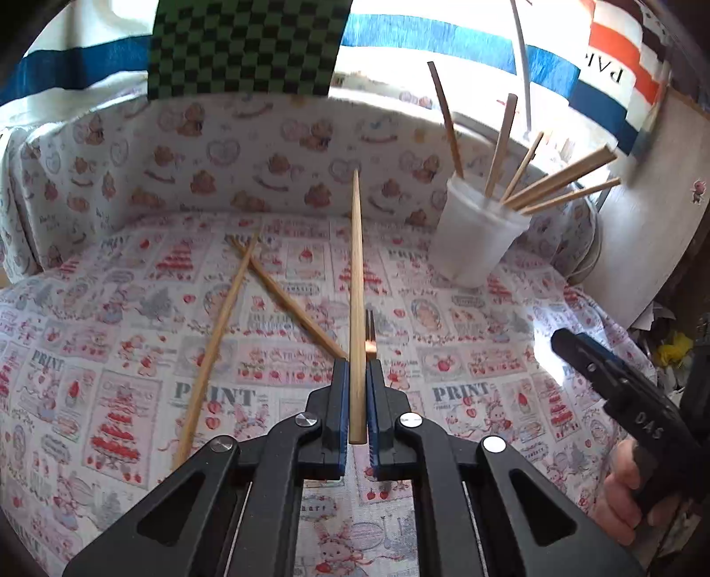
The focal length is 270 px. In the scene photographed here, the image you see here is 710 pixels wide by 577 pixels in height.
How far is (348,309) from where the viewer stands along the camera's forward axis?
0.224 m

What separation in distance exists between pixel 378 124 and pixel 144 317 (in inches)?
11.06

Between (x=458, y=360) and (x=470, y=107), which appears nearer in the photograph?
(x=458, y=360)

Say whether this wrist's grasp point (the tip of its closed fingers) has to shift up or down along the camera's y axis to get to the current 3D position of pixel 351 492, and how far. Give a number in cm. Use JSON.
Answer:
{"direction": "down", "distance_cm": 7.5}

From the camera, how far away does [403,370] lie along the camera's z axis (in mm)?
193

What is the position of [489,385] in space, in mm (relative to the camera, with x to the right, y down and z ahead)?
(112, 73, 197)

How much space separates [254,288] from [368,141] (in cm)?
18.9

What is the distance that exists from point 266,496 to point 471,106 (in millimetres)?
492

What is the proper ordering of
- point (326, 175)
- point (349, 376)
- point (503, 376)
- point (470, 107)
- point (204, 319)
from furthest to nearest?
1. point (470, 107)
2. point (326, 175)
3. point (503, 376)
4. point (204, 319)
5. point (349, 376)

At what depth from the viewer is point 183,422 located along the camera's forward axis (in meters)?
0.127

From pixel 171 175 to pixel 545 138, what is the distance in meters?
0.641

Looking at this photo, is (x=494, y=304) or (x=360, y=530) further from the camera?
(x=494, y=304)

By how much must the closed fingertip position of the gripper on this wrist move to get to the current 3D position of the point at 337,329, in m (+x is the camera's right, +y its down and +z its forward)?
(-0.012, -0.010, 0.076)

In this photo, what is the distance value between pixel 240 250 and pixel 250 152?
103 millimetres

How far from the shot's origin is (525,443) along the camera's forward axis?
162mm

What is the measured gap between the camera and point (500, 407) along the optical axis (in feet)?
0.602

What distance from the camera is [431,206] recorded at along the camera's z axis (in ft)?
1.080

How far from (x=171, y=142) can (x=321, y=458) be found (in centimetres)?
30.3

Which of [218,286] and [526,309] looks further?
[526,309]

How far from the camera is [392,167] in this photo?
0.282m

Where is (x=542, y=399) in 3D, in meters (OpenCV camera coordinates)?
(0.175, 0.095, 0.195)

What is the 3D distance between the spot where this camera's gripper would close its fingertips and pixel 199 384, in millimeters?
102

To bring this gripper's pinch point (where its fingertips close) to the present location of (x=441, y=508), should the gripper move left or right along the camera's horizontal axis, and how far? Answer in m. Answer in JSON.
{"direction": "right", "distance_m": 0.018}

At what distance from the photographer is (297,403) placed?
158 millimetres

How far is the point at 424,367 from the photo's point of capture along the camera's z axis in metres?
0.198

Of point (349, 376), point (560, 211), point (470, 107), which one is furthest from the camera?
point (560, 211)

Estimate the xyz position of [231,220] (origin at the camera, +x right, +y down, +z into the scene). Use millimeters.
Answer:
(-135, -85, 272)
